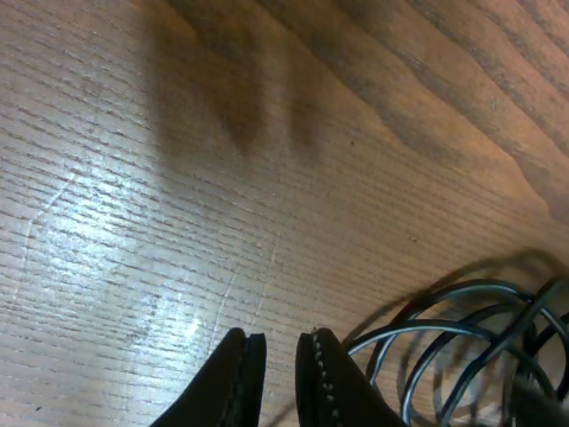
<question>distance camera the point at (x=273, y=33)
(in centimeters) Round it.</question>
<answer>About 12 cm.</answer>
<question>Between the point at (x=273, y=33) and the point at (x=125, y=234), how far is it (centimeters)? Round it.</question>
<answer>That's roughly 8 cm.</answer>
<question>Has the point at (x=423, y=135) got more than 6 cm of space between it and the camera?</question>
<answer>yes</answer>
<question>i need the depth for the point at (x=113, y=316)
(in centimeters) Round it.</question>
<answer>That's 14 cm.</answer>
<question>Report the depth value at the point at (x=52, y=284). (in centimeters) Round it.</question>
<answer>Around 13 cm.</answer>
<question>how far the point at (x=113, y=316) from the point at (x=109, y=132)
(in centimeters) Round it.</question>
<answer>Estimated: 7 cm.</answer>
<question>What is the depth value of the point at (x=125, y=234) (centimeters)? Round it.</question>
<answer>Looks like 13 cm.</answer>
<question>Now determine: the point at (x=474, y=138) or the point at (x=109, y=132), which is farther from the camera?</question>
<answer>The point at (x=474, y=138), I'd say.</answer>
